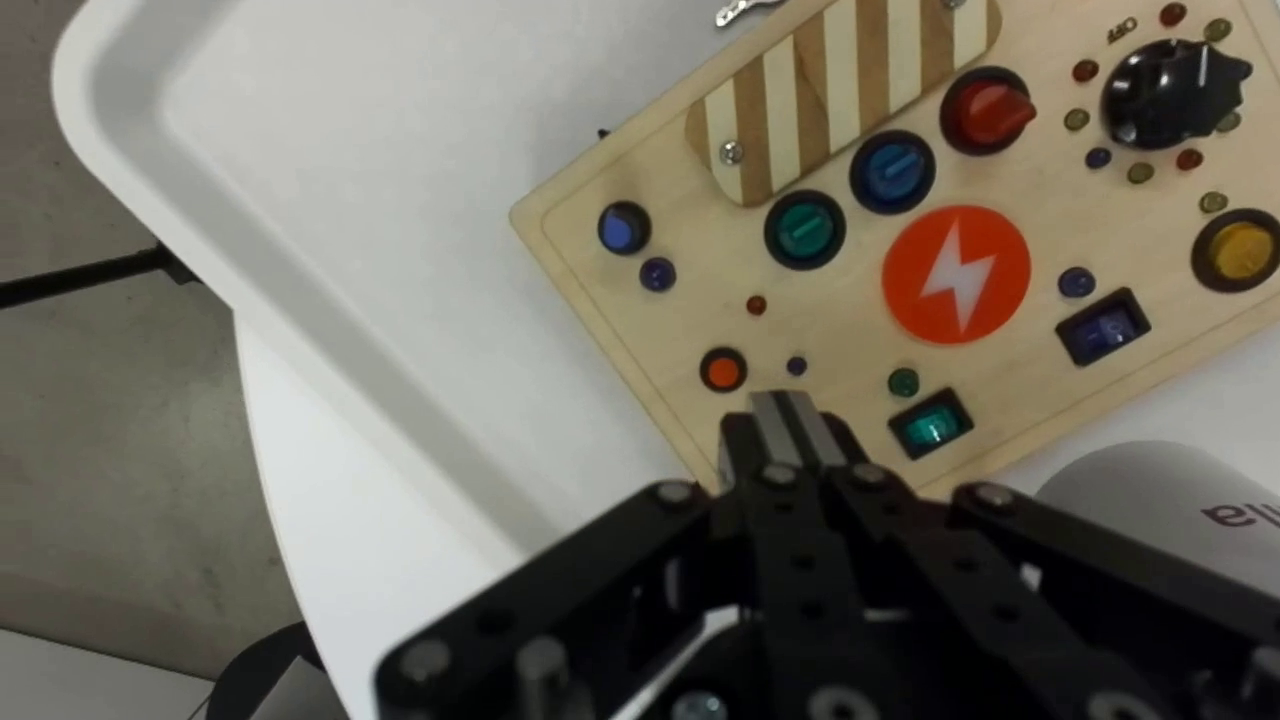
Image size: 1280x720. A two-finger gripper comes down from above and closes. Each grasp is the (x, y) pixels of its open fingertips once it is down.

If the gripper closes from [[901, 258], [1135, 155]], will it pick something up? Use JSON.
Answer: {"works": false, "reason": "misses"}

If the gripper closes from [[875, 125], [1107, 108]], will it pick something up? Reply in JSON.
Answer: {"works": true}

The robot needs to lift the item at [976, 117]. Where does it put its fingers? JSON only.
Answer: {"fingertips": [[917, 125], [1063, 105]]}

